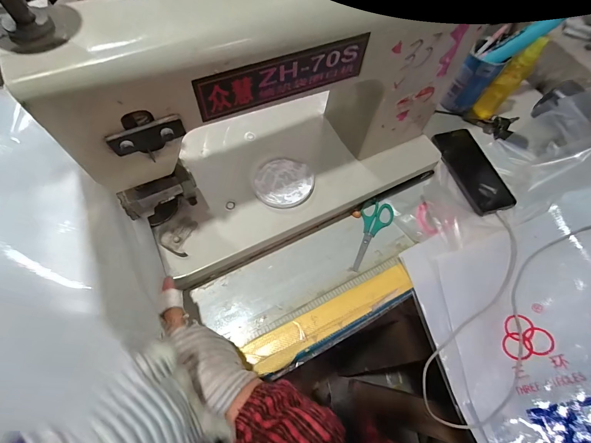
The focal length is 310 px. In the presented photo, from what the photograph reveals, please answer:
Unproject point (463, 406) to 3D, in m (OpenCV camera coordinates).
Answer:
(0.257, 0.284, 0.470)

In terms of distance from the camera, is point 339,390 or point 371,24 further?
point 339,390

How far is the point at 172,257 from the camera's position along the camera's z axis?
0.389 metres

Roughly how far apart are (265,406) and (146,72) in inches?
10.99

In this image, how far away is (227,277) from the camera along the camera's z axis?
43.9cm

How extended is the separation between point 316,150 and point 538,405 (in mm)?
502

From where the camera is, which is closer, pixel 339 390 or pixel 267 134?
pixel 267 134

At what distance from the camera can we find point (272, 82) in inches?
10.69

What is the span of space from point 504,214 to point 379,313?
0.275m

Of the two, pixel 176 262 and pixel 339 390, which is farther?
pixel 339 390

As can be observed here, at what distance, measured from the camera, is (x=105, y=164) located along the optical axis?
26.4 centimetres

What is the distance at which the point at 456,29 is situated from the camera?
0.327 meters

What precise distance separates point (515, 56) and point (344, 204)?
398 millimetres

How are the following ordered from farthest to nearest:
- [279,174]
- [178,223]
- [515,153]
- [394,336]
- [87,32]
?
[394,336], [515,153], [279,174], [178,223], [87,32]

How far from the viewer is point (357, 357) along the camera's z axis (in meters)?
0.866

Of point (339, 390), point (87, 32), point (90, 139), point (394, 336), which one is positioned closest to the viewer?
point (87, 32)

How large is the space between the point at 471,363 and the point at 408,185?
29.4 cm

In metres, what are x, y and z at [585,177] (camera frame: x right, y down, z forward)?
(0.469, -0.071, 0.495)

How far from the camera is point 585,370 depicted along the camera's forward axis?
43.8cm

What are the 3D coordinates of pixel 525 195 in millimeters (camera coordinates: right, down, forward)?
(388, -45, 517)

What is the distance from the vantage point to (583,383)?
1.437 feet

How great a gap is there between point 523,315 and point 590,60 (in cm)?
51.9

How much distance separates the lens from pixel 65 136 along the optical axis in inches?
8.91
